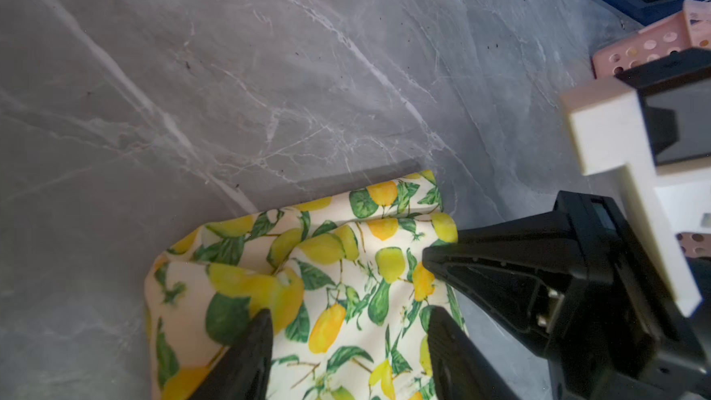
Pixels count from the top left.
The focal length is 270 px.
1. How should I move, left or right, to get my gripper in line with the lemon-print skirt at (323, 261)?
left
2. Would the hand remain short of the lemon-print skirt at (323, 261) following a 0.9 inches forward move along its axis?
yes
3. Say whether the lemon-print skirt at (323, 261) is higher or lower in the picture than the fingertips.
higher
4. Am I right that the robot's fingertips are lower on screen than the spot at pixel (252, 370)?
no
